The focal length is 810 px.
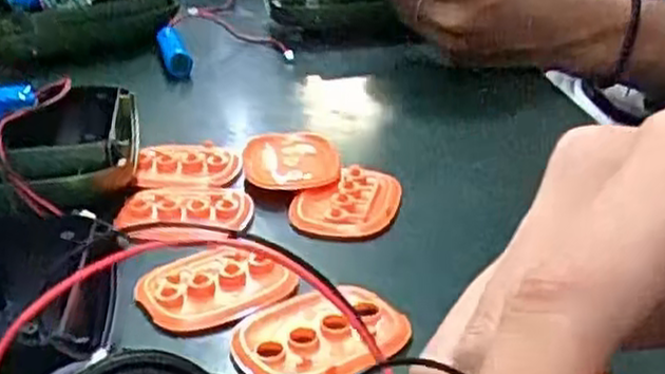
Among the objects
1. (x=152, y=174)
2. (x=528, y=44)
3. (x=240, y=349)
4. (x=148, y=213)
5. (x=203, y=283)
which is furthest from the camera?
(x=528, y=44)

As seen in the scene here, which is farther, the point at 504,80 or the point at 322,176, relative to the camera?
the point at 504,80

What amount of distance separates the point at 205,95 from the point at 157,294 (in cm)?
27.9

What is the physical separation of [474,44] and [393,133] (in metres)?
0.08

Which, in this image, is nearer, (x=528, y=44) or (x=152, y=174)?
(x=152, y=174)

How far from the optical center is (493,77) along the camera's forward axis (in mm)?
555

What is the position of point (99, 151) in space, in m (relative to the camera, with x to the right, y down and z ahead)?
(-0.106, -0.016, 0.363)

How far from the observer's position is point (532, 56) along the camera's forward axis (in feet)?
1.79

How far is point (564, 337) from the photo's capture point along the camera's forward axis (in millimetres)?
126

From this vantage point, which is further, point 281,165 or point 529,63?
point 529,63

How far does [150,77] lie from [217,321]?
11.76 inches

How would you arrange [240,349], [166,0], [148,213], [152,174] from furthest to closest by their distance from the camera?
[166,0] → [152,174] → [148,213] → [240,349]

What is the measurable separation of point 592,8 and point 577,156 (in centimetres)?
39.1

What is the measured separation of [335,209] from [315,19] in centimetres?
30.4

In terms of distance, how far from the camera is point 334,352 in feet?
0.94

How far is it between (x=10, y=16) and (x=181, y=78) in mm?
138

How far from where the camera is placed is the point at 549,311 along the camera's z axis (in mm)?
128

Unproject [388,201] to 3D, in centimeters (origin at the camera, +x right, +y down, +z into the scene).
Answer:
(2.6, 0.7, 38.0)

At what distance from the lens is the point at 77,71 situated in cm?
58.1

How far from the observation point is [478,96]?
563 mm

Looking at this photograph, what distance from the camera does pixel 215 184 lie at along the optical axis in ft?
1.31

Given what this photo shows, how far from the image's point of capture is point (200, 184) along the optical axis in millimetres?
395

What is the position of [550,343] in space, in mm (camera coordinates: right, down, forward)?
(33, 24, 126)
